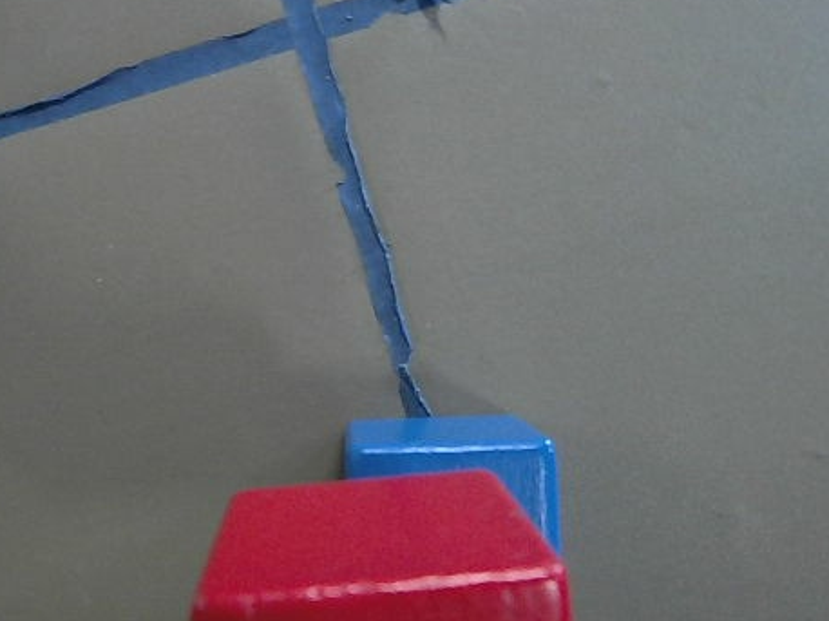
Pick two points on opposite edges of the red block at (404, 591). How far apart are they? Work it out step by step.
Actual span: about 5.3 cm
Edge pixels: (198, 591), (567, 591)
Apparent span = 567 - 198 = 369 px
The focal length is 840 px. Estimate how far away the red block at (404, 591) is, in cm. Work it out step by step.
Depth = focal length * actual span / apparent span = 840 * 5.3 / 369 = 12.1 cm
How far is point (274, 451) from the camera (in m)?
0.250
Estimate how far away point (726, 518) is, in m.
0.247
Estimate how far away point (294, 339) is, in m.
0.251
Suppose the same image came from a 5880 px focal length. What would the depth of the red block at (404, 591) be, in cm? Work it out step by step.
Depth = focal length * actual span / apparent span = 5880 * 5.3 / 369 = 84.5 cm
